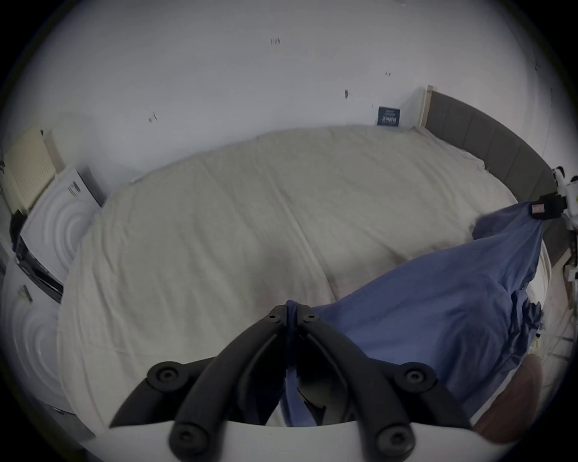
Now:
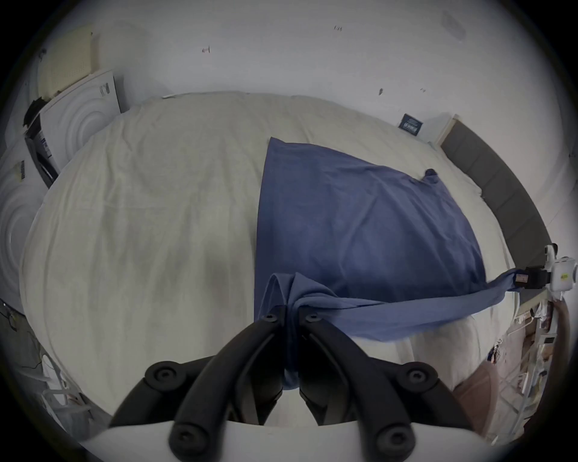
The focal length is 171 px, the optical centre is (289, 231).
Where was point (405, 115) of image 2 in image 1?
[380, 109]
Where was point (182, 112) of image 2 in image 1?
[148, 204]
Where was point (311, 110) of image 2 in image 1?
[280, 151]
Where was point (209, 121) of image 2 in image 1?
[175, 214]
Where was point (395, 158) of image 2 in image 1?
[389, 177]
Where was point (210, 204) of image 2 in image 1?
[204, 348]
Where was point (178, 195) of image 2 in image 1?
[172, 338]
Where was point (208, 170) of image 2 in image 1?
[188, 299]
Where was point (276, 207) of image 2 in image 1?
hidden
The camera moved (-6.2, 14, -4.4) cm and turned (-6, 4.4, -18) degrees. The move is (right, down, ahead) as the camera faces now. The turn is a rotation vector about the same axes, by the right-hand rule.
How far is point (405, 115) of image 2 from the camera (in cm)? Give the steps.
In image 1: (380, 109)
Lens distortion: too large to triangulate
Depth by eye ≈ 76.8 cm
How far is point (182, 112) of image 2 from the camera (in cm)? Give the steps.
In image 1: (148, 204)
Lens distortion: too large to triangulate
Depth by eye ≈ 42.9 cm
